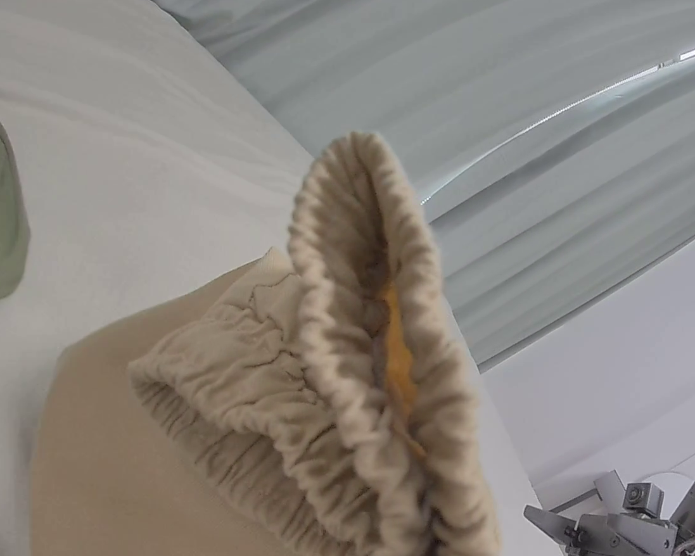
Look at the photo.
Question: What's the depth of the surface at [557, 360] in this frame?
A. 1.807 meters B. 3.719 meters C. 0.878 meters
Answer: A

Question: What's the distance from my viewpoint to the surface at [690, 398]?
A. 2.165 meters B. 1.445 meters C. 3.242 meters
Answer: B

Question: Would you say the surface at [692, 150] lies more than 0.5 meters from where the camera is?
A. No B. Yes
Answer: B

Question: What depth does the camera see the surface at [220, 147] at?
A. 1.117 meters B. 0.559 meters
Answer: B

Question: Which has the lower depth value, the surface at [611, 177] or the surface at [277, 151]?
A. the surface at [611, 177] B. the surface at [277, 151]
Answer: B

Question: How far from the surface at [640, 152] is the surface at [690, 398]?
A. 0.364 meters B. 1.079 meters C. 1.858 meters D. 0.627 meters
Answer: C

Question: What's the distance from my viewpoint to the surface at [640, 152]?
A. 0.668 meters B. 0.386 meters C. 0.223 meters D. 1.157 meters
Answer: D

